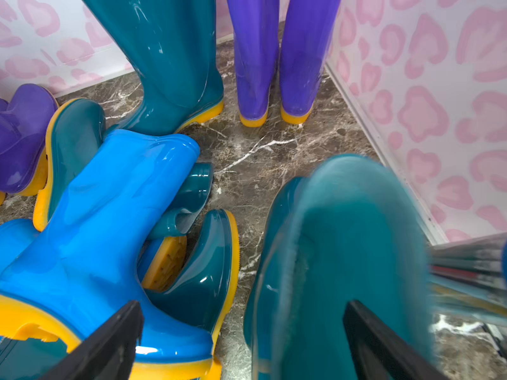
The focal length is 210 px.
[request] Along the direction of approach, how far does the purple boot seen at (311, 15) lie ahead of the tips? Measure in cm.
[reply] About 22.6 cm along the axis.
[request] Give the straight-line distance between the lettered teal boot seen at (164, 33) and the tool tip. Measure in cm.
[reply] roughly 29.6 cm
[request] Gripper-frame vertical error to the purple boot seen at (311, 15)? Measure in cm.
[reply] You need 14.5 cm up.
